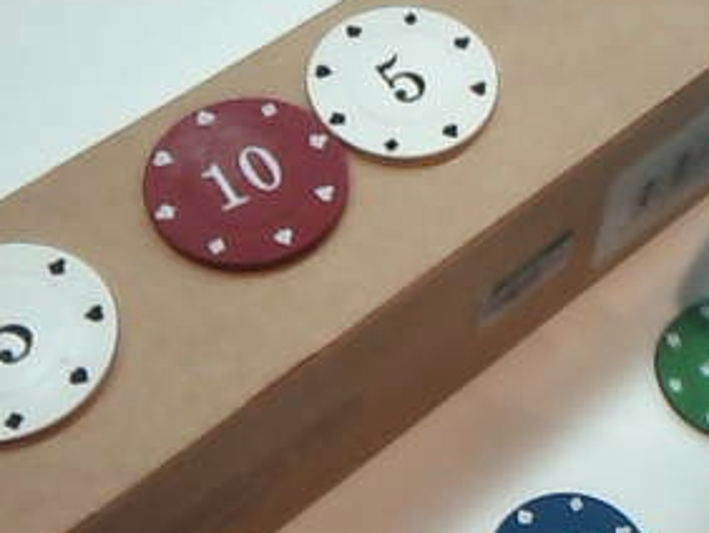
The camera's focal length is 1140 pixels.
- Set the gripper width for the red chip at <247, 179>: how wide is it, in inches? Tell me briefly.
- The red chip at <247, 179> is approximately 1.5 inches in width.
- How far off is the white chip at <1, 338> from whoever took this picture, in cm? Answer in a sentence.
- Measured from the camera, the white chip at <1, 338> is 19.8 centimeters away.
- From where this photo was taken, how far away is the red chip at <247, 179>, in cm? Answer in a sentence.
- Along the camera's viewing axis, the red chip at <247, 179> is 21.6 centimeters out.
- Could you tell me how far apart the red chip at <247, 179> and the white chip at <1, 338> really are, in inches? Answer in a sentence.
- In the real scene, the red chip at <247, 179> and the white chip at <1, 338> are separated by 2.0 inches, point to point.
